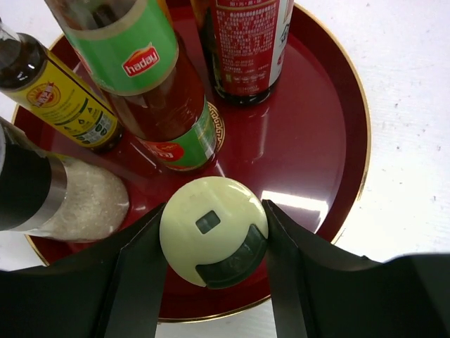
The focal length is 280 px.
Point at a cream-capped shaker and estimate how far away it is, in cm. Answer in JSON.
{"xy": [212, 241], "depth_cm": 12.0}
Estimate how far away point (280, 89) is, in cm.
25.4
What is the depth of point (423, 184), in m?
0.227
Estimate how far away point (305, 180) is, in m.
0.231
